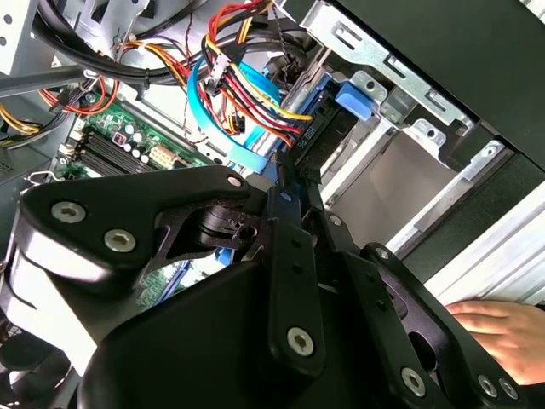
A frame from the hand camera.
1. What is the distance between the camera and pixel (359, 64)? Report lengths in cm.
About 14.4 cm
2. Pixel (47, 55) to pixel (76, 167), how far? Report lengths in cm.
About 13.1 cm
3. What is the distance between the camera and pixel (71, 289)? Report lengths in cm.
About 6.8 cm
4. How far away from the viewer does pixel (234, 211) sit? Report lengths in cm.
About 10.9 cm
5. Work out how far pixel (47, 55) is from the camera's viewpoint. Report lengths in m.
About 0.225 m
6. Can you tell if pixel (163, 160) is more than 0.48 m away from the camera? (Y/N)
N
